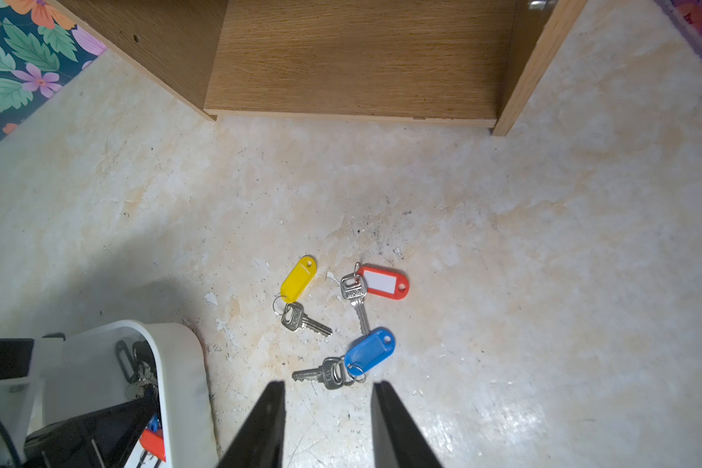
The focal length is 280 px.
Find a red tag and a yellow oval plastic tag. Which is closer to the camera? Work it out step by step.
Red tag: pixel (388, 284), depth ≈ 24.4 cm
Yellow oval plastic tag: pixel (304, 270), depth ≈ 27.2 cm
Comparison: 24.4 < 27.2
Closer: red tag
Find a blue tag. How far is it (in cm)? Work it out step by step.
Location: (372, 351)
Edge pixels: (347, 370), (392, 334)
Span in the image = sqrt((392 - 347)^2 + (370 - 334)^2) = 58 px
True span ≈ 5.0 cm
Depth = focal length * true span / span in the image = 280 * 5.0 / 58 = 24.1 cm
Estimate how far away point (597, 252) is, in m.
0.20
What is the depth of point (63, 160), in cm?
43.5
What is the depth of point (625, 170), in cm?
20.2
